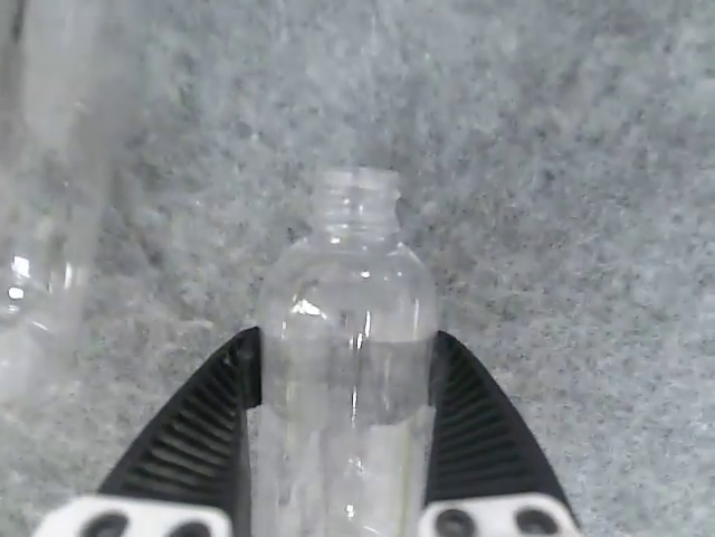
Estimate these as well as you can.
In camera coordinates, the spot at x=467, y=140 has a depth of 152 millimetres.
The range from the camera to the spot at x=167, y=350 is 160 millimetres.
The scene depth at the spot at x=194, y=336 is 159 millimetres.
Looking through the camera, the spot at x=667, y=214 is about 159 millimetres away.
Judging by eye, the spot at x=690, y=349 is 170 millimetres from the camera.
The z-distance from the camera to the spot at x=464, y=145 is 152 millimetres.
The spot at x=667, y=214 lies at a distance from the spot at x=464, y=145 of about 68 millimetres.
The camera sees the spot at x=303, y=228 at a depth of 151 millimetres.
